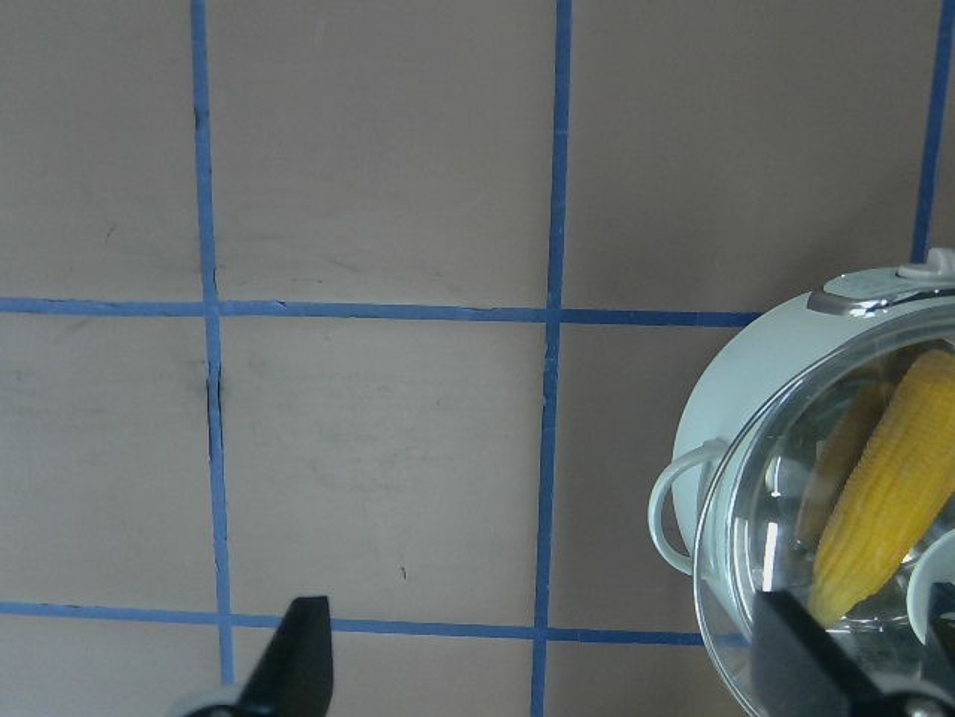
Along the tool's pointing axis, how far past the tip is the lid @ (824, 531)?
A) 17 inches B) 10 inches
B
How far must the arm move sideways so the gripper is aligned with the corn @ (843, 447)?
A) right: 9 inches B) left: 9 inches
A
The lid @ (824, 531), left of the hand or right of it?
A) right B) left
A
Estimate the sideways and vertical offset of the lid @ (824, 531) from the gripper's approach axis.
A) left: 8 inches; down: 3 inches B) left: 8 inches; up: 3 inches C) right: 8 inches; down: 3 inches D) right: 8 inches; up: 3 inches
C
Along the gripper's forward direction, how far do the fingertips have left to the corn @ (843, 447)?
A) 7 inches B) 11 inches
B
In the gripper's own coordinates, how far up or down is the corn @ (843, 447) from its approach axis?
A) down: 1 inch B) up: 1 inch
A
